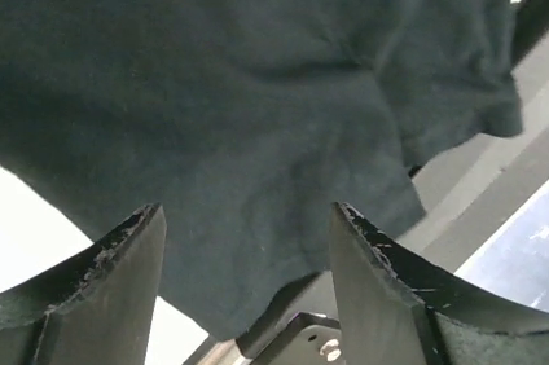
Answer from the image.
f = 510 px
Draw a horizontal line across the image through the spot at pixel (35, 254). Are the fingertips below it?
no
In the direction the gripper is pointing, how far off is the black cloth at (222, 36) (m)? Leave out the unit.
0.05
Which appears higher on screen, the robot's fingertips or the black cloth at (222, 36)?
the black cloth at (222, 36)
